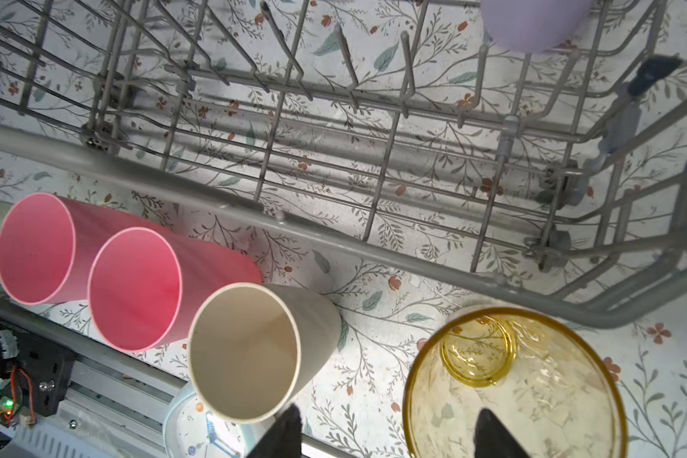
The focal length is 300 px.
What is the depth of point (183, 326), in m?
0.20
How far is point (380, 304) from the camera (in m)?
0.27
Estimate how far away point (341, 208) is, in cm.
28.4
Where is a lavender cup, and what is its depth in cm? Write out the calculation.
Pixel: (534, 22)
Edge pixels: (484, 27), (581, 27)
Apparent size = 581 − 484 = 97 px
True size ≈ 6.4 cm
Depth = focal length × true size / apparent size = 300 × 6.4 / 97 = 19.8 cm
